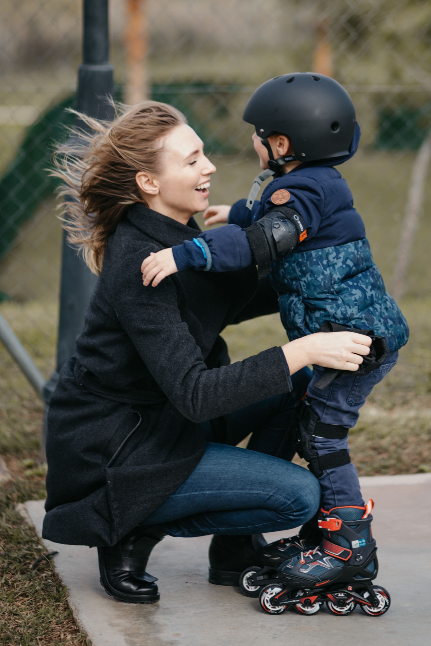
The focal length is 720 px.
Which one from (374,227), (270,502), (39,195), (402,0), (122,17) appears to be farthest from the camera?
(122,17)

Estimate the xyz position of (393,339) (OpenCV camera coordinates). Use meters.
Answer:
(0.52, 0.05, 2.11)

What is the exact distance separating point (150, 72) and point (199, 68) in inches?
35.8

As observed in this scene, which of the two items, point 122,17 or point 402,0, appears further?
point 122,17

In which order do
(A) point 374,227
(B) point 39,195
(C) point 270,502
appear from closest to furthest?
(C) point 270,502 < (B) point 39,195 < (A) point 374,227

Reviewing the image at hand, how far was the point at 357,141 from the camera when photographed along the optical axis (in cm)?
223

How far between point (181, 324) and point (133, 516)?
22.0 inches

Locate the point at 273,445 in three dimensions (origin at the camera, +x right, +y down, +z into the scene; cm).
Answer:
(20, 42, 243)

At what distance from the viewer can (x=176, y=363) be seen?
192 cm

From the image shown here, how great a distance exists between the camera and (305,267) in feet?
6.82

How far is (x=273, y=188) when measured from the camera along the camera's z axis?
207 centimetres

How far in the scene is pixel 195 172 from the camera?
2.16m

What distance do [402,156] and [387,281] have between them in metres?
2.11

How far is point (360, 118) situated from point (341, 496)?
747 centimetres

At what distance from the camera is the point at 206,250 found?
1.90 metres

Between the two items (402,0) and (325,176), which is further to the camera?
(402,0)

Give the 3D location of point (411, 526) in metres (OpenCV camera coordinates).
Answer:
(0.73, 0.76, 2.67)

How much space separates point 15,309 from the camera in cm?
627

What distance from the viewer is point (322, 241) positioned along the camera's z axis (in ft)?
6.84

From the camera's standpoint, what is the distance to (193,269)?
2.17 m

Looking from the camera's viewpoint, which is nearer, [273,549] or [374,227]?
[273,549]

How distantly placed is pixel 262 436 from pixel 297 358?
608mm

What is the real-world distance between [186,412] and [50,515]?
57 cm
